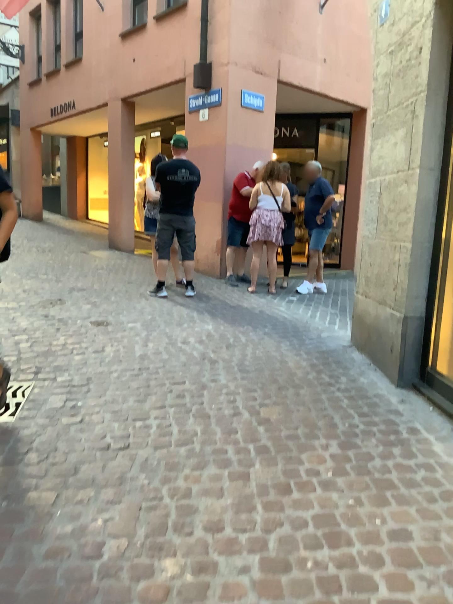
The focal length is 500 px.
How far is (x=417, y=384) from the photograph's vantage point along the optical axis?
124 inches

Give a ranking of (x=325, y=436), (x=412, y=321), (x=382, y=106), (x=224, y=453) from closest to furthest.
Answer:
(x=224, y=453)
(x=325, y=436)
(x=412, y=321)
(x=382, y=106)

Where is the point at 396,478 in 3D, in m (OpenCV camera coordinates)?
(0.75, 0.80, 2.19)

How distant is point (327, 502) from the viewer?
6.55 feet

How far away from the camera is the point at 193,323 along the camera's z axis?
4617 millimetres

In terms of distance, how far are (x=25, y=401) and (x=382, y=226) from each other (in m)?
2.59

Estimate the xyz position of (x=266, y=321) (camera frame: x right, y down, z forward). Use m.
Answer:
(0.39, 0.25, 4.82)

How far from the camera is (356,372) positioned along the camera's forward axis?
356cm

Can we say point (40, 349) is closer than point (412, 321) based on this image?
No

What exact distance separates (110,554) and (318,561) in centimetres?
69

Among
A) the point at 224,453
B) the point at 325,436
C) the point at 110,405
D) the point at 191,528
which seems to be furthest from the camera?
the point at 110,405

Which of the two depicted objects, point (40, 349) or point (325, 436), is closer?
point (325, 436)

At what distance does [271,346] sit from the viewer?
13.3ft

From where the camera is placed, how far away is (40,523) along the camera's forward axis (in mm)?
1798

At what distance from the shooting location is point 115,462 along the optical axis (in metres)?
2.23

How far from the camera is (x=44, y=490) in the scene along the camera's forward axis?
78.4 inches

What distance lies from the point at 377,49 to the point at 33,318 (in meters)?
3.58

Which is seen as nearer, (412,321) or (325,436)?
(325,436)

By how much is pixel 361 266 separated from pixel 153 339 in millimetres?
1752

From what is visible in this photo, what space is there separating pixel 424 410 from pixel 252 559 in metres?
1.65

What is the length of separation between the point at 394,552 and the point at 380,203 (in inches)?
98.2

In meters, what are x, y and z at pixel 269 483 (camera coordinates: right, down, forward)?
(0.18, 0.79, 2.11)

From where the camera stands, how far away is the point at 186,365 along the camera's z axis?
353 cm
